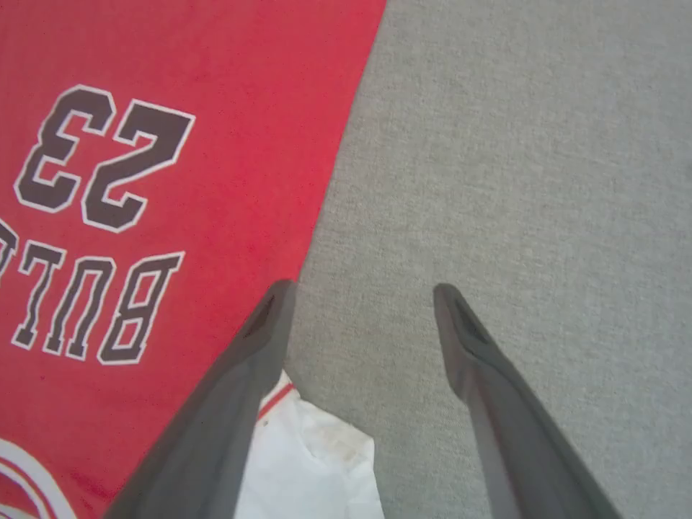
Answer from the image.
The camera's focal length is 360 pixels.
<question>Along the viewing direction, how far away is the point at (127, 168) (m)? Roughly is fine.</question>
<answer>0.21</answer>
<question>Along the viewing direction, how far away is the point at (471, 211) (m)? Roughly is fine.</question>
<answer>0.20</answer>
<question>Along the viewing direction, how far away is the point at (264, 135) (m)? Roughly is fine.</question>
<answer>0.21</answer>
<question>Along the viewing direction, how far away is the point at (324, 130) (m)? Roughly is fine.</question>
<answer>0.21</answer>
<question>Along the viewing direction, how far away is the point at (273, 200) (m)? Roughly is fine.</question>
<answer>0.21</answer>
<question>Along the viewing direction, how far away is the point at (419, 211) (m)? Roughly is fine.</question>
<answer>0.20</answer>
